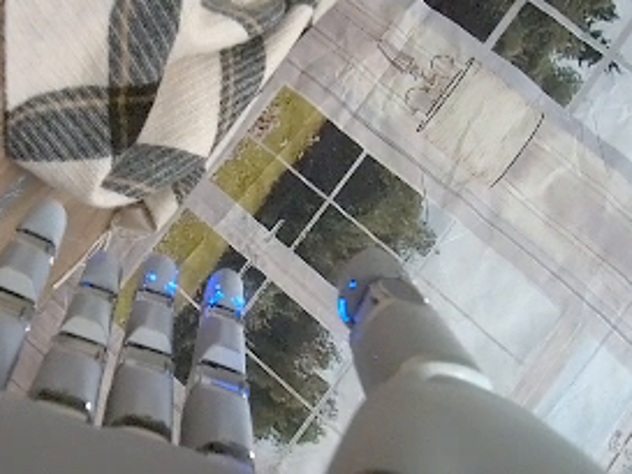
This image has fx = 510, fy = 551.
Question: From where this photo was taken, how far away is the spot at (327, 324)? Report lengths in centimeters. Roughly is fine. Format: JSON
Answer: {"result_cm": 61}

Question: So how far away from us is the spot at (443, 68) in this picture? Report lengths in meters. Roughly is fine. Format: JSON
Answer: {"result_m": 0.72}

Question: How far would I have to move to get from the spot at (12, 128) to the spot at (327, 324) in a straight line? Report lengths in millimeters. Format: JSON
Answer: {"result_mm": 428}

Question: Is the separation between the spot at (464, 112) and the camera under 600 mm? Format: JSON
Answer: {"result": false}

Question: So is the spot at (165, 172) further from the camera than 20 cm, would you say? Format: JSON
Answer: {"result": true}

